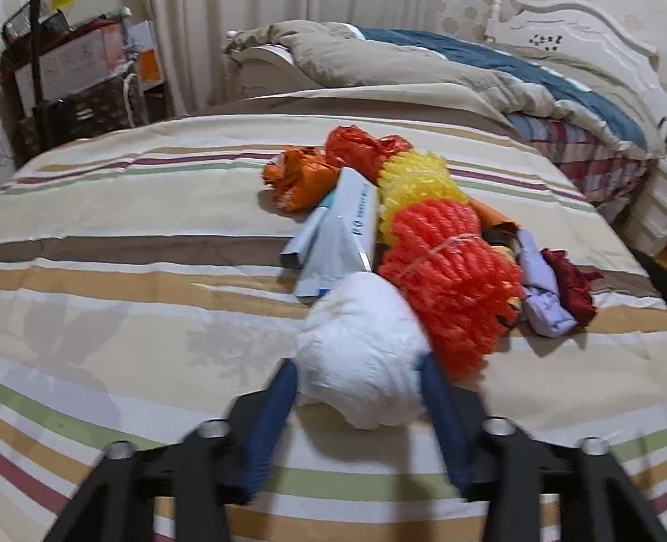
Pixel [595, 199] appears at a camera distance of 957 mm.
Taking depth into account, the striped tablecloth at [99, 309] and pixel [326, 412] are 149 mm apart.
Weighing the striped tablecloth at [99, 309] against the crumpled white paper wad at [362, 349] for camera distance, the nearer is the crumpled white paper wad.
Seen from the camera, of pixel [229, 346] and pixel [381, 281] the further one is pixel [229, 346].
Pixel [565, 92] sits 602 mm from the camera.
Looking at pixel [89, 282] and pixel [326, 412], the one further back is pixel [89, 282].
Pixel [89, 282] and the crumpled white paper wad at [362, 349] sit about 188 mm from each other.
